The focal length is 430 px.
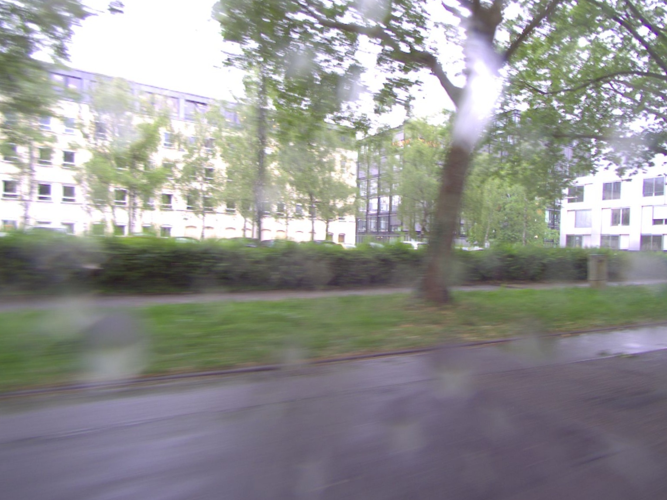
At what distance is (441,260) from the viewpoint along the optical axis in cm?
1066

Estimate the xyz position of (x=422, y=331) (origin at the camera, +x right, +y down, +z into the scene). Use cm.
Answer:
(175, 154, 835)

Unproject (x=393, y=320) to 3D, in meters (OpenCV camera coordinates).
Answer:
(1.28, 1.41, 8.95)

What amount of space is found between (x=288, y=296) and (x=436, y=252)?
388cm

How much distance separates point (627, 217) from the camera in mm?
52888

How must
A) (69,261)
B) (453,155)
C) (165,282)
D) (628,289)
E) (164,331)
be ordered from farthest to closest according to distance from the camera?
(628,289)
(165,282)
(69,261)
(453,155)
(164,331)

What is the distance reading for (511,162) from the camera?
2507 centimetres

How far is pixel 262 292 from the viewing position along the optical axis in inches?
503

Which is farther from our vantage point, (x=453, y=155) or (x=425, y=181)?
(x=425, y=181)

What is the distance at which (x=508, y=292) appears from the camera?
13.5 metres

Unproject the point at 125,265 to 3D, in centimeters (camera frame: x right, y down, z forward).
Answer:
(-583, 42, 1250)

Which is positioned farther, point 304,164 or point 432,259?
point 304,164

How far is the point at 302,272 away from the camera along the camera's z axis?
47.7 ft

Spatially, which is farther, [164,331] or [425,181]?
[425,181]

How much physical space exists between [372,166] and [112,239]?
26133 millimetres

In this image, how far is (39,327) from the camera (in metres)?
7.07

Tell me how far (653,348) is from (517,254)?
42.0ft

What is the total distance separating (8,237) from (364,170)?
89.7 ft

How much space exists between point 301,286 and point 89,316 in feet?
23.8

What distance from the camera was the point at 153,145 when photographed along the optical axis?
91.3 ft

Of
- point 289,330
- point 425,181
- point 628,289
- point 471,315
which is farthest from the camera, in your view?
point 425,181

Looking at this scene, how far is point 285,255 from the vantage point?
14301mm

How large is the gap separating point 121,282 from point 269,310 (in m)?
5.24
